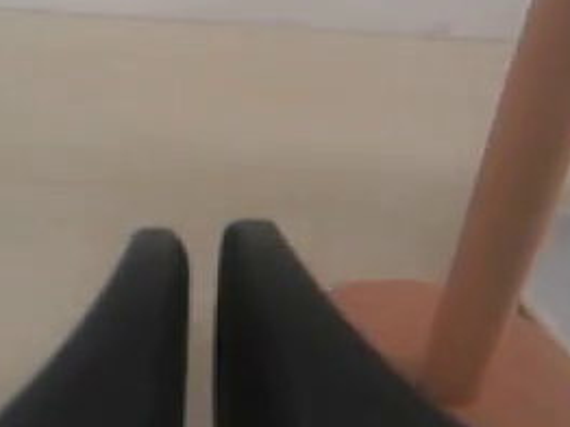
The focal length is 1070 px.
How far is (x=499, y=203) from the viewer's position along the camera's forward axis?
0.36 metres

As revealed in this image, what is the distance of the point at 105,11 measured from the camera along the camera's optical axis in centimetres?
68.2

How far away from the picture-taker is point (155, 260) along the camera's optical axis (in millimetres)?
106

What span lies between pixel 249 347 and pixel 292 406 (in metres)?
0.01

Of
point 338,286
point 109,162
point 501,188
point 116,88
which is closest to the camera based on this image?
point 501,188

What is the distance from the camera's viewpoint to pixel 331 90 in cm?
65.5

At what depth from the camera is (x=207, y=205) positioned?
519 mm

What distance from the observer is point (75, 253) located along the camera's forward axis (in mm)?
467

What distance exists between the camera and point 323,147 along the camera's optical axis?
59.2cm

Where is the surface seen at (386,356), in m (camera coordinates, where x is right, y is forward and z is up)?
(0.037, 0.419, -0.053)

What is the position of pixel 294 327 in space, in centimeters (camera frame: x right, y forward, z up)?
(0.1, 9.3, -1.0)

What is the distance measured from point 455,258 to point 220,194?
0.17m

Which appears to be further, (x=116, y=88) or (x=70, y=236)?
(x=116, y=88)

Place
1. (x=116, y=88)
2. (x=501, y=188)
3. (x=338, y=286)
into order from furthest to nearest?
(x=116, y=88) > (x=338, y=286) > (x=501, y=188)

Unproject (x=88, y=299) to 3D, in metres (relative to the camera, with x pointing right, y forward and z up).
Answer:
(-0.081, 0.443, -0.035)

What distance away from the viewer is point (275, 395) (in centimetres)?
8.3

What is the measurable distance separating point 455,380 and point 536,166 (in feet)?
0.30

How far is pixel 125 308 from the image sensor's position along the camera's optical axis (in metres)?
0.10

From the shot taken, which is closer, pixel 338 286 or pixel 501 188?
pixel 501 188

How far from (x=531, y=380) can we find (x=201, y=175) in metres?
0.20

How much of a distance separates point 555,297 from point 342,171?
0.414 feet

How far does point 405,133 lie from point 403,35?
0.15m
